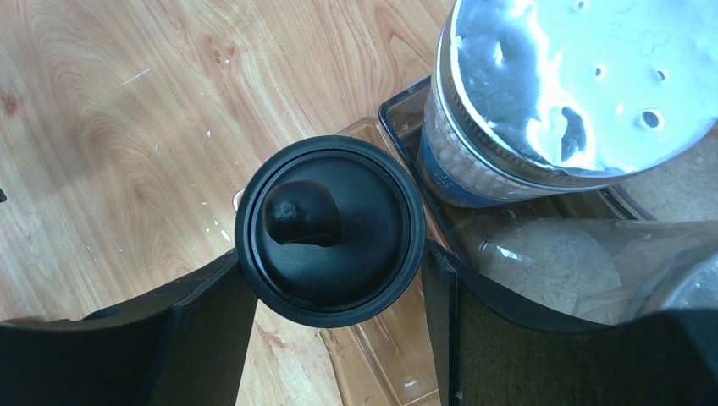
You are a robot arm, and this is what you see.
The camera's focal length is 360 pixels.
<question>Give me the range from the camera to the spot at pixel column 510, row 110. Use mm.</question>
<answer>73 mm.</answer>
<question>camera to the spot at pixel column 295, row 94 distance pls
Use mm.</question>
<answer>241 mm.</answer>
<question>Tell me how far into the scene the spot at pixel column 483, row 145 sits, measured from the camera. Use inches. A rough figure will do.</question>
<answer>3 in.</answer>
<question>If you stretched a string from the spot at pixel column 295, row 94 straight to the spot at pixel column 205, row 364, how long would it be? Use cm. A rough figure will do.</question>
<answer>19 cm.</answer>
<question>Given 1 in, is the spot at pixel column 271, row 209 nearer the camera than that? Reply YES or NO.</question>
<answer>NO.</answer>
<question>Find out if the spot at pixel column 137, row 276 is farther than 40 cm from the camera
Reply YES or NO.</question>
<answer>NO.</answer>
